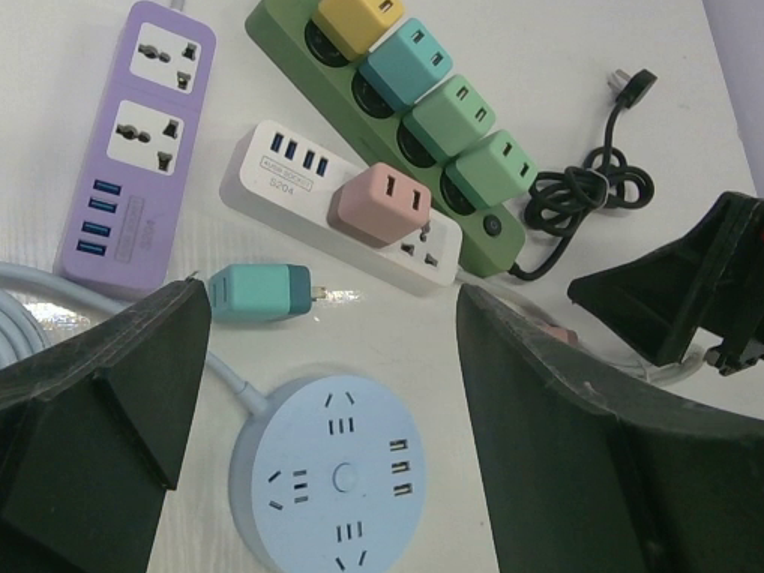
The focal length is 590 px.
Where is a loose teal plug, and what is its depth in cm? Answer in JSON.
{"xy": [260, 294], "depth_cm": 30.0}
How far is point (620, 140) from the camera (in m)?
0.584
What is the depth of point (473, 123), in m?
0.362
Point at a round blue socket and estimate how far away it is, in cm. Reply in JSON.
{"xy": [327, 477], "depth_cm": 30.6}
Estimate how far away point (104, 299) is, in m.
0.280
